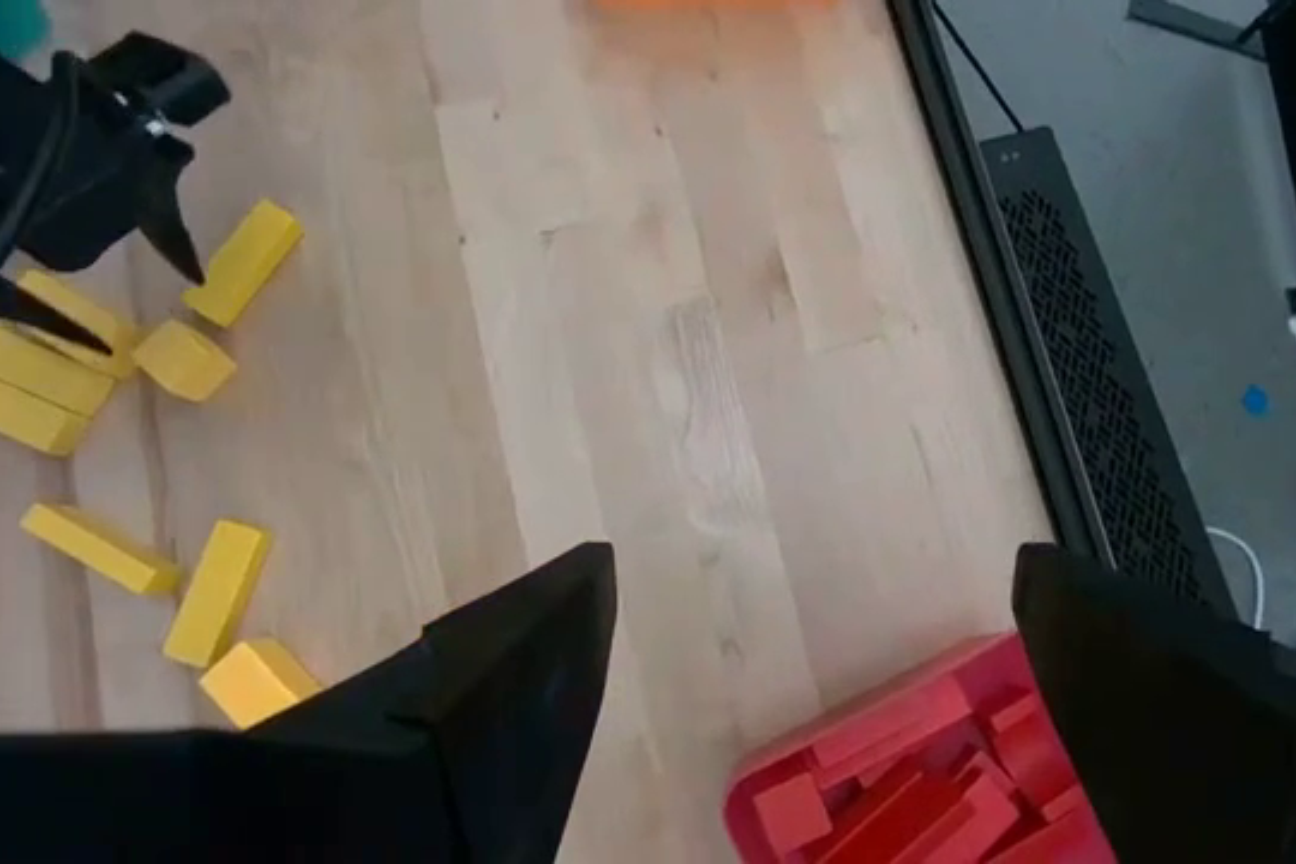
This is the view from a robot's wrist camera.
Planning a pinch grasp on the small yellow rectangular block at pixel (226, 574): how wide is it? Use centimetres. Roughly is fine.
3
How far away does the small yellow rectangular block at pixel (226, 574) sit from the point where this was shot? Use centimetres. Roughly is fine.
41
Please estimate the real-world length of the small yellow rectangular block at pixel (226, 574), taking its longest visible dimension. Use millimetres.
76
